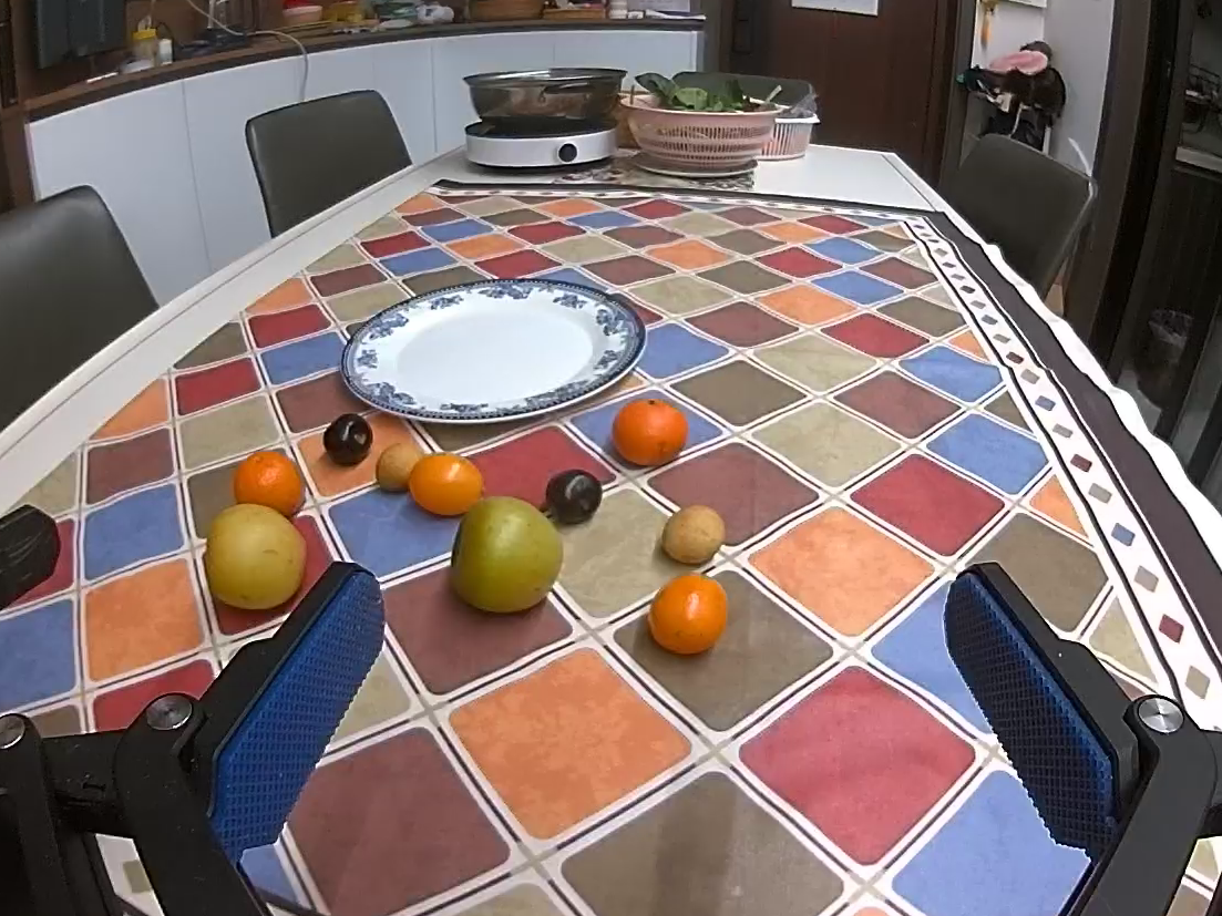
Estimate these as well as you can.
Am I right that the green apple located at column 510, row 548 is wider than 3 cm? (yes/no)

yes

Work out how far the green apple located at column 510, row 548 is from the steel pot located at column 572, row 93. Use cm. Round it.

81 cm

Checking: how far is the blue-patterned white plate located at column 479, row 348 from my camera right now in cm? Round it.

48 cm

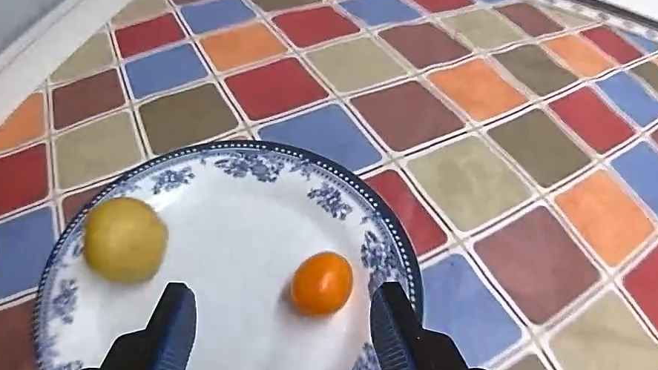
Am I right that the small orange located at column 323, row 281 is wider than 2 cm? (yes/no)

yes

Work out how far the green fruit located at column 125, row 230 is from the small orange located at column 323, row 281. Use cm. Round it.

11 cm

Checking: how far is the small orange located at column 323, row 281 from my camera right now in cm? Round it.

22 cm

